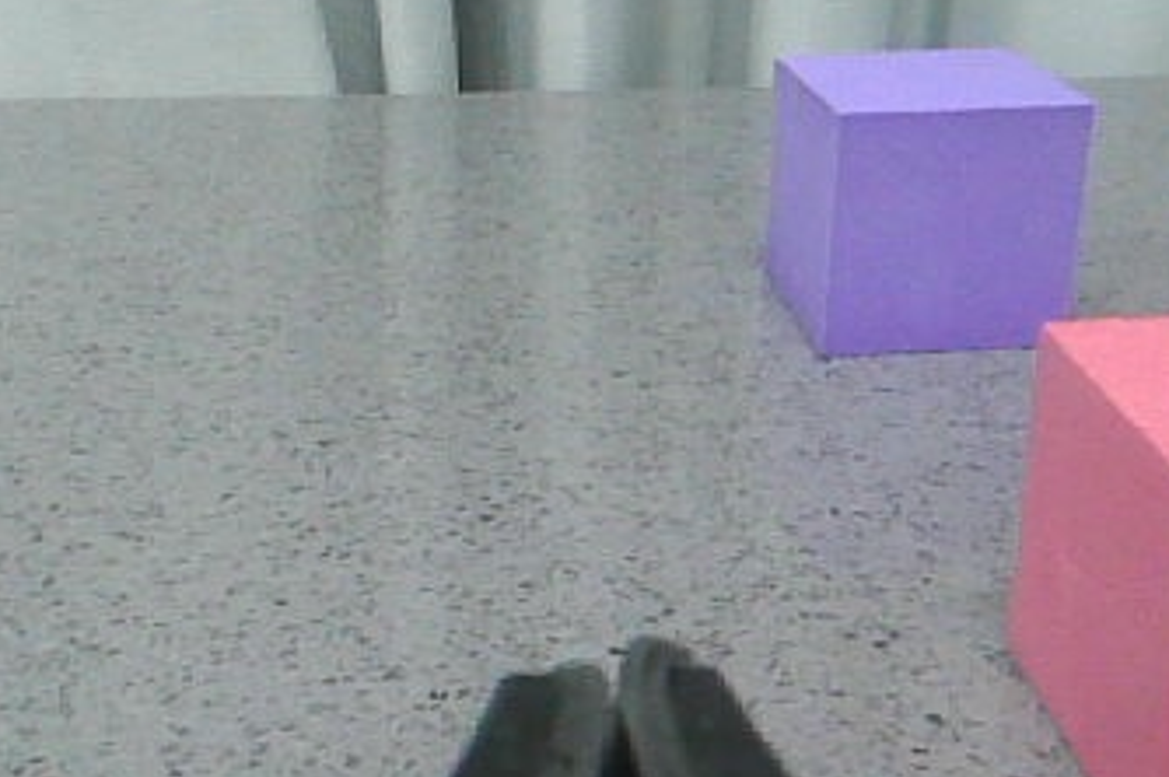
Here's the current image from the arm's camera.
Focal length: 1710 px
Query: Could a parallel gripper set to 4.4 centimeters close around the purple cube? (yes/no)
Result: no
